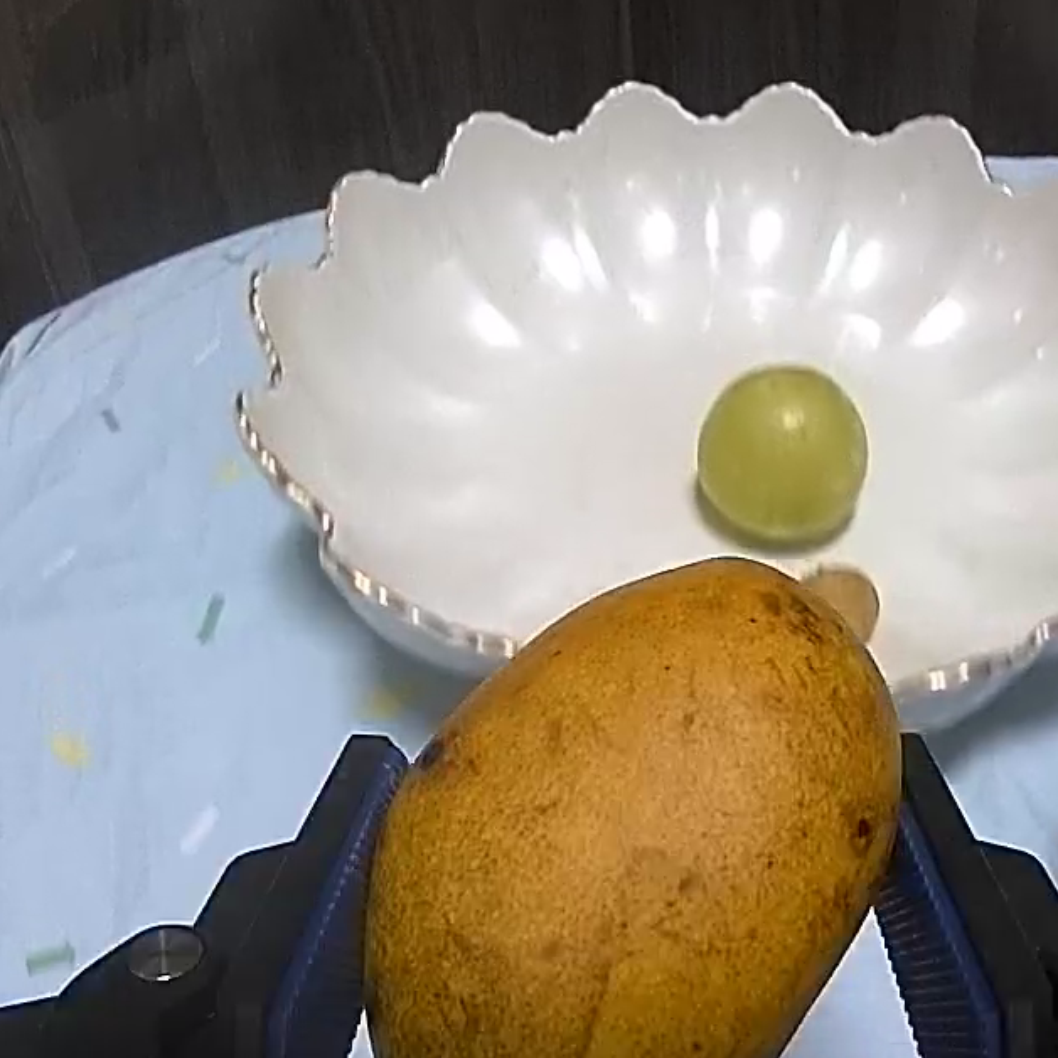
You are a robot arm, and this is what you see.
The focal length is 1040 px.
(1) How much is the width of the green fruit at [779, 437] (centimetres)?
Solution: 4.7 cm
(2) Compare the depth of the white scalloped bowl and the mango. Which is farther?
Solution: the white scalloped bowl
